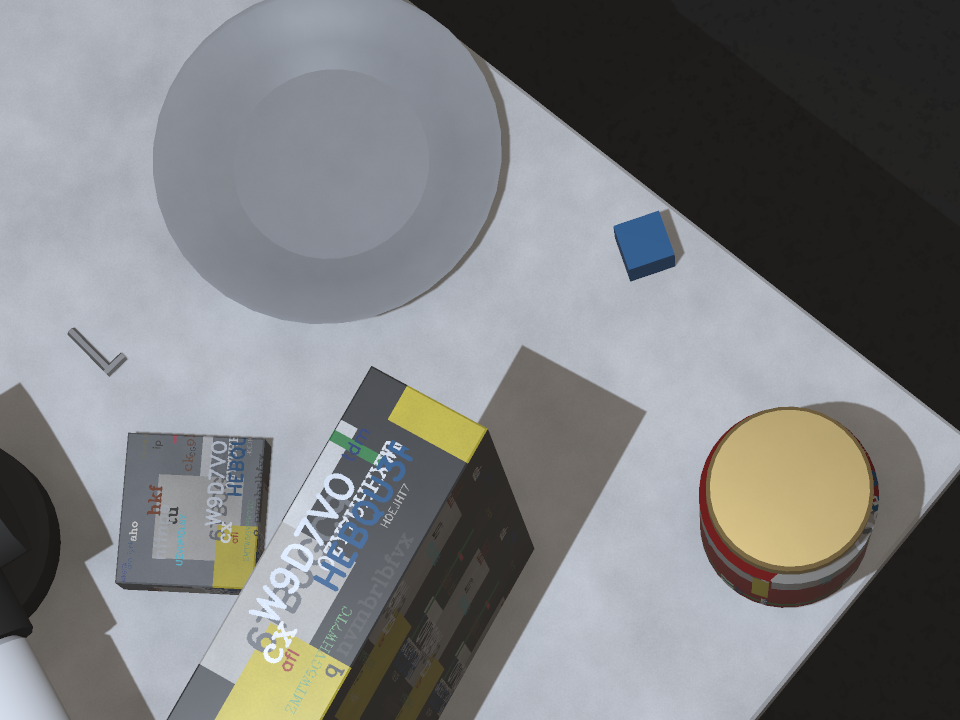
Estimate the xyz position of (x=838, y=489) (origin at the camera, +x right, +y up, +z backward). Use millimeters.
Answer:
(171, -62, -1414)

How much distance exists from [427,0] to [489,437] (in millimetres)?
1297

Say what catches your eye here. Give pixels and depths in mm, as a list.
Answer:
- jar (787, 506): 1414 mm
- block (644, 246): 1536 mm

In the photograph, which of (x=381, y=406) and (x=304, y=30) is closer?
(x=381, y=406)

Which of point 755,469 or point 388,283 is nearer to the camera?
point 755,469

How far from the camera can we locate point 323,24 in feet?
5.207

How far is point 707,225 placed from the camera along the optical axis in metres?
2.426

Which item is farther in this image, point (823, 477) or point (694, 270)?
point (694, 270)

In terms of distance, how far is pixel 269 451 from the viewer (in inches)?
60.87

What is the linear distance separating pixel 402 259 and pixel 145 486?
0.180m

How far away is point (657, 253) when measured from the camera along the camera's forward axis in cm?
153.4

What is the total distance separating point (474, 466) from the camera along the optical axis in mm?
1236

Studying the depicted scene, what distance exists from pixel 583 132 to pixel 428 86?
2.887 feet

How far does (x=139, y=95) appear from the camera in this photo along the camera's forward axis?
1602 millimetres

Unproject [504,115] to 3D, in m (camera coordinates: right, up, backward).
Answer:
(0.013, 0.131, -1.583)

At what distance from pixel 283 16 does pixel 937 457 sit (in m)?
0.418

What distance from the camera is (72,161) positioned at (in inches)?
62.87

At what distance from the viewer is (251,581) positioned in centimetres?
121.4
